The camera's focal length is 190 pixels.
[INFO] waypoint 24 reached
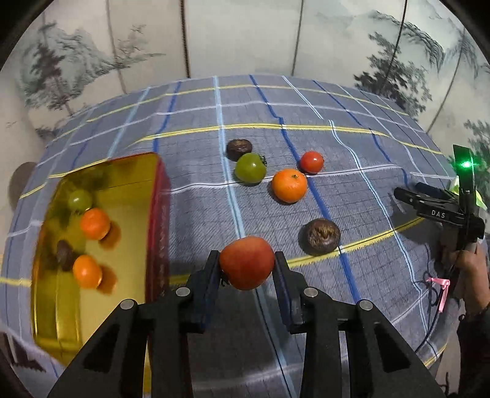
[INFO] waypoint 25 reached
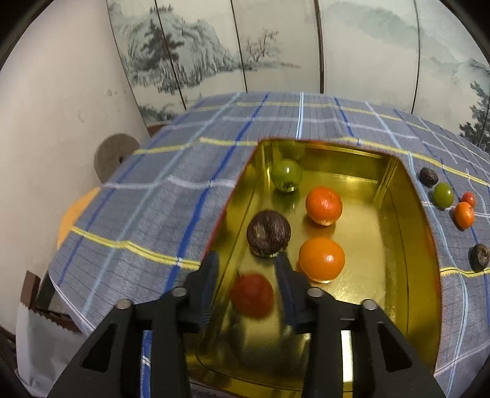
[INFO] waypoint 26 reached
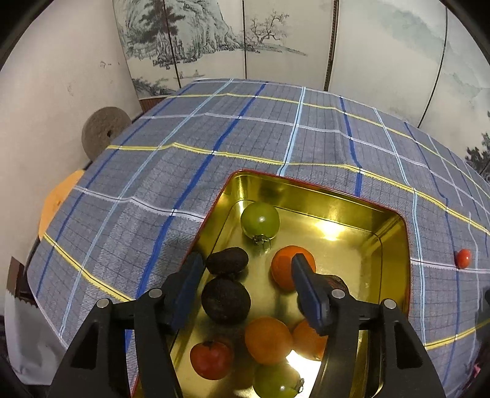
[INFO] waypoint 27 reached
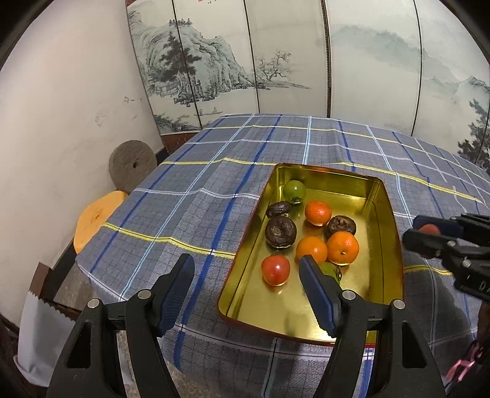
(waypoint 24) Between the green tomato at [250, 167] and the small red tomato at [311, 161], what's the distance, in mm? 84 mm
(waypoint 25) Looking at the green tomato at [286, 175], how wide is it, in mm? 36 mm
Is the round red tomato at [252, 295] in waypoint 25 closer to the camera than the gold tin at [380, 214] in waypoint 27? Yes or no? Yes
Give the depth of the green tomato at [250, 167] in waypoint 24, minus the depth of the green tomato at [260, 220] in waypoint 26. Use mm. 50 mm
